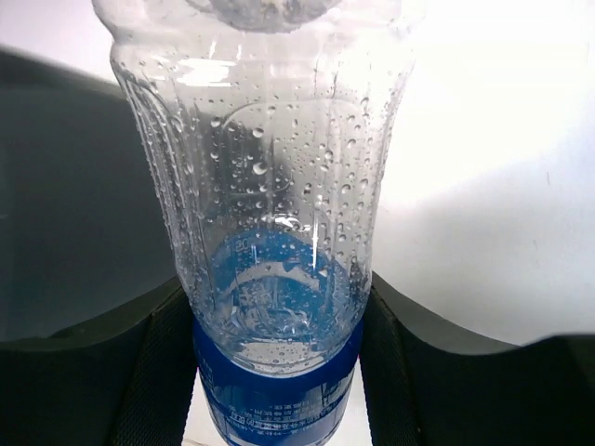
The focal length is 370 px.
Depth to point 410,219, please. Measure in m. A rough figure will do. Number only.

0.30

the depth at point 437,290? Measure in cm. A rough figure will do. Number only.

29

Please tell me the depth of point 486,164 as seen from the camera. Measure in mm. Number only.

267

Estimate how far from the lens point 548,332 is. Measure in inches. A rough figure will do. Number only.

10

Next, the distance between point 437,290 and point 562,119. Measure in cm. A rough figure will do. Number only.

15

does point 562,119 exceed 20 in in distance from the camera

no

